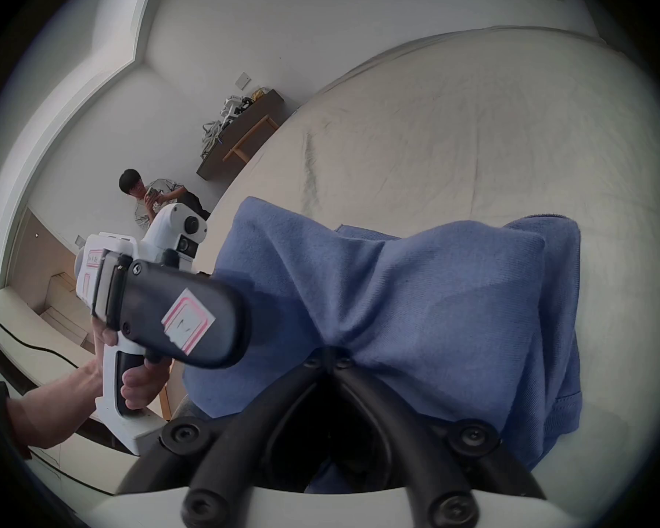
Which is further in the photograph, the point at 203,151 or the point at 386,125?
the point at 203,151

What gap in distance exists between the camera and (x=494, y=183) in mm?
111

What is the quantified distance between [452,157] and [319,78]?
146.7 cm

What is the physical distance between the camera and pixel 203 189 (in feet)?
5.85

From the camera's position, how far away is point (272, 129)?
1231 millimetres

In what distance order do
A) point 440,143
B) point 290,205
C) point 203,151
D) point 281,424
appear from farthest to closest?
point 203,151 → point 290,205 → point 440,143 → point 281,424

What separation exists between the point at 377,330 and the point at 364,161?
0.663 feet

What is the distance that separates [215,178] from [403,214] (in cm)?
224.0

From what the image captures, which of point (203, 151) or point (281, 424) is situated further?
point (203, 151)

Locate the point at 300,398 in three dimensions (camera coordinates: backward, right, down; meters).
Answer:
(-0.067, -0.011, 0.050)

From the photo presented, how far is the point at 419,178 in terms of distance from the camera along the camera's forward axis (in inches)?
6.26

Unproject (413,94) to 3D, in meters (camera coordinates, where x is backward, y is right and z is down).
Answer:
(-0.256, 0.141, -0.286)

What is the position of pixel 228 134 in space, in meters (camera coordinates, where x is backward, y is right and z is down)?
(-1.077, -0.657, -0.836)

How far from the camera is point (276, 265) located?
0.370 ft

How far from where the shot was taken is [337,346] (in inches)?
4.07

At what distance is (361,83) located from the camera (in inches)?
20.70

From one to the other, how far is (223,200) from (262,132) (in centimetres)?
75.2

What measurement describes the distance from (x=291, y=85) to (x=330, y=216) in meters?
1.58

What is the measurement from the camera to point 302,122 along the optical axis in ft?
2.14

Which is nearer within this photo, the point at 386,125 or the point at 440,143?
the point at 440,143

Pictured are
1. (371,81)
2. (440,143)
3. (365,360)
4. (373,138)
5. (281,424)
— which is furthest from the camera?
(371,81)

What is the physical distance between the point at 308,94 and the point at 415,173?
155.9 centimetres

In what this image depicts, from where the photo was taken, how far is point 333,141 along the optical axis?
329mm
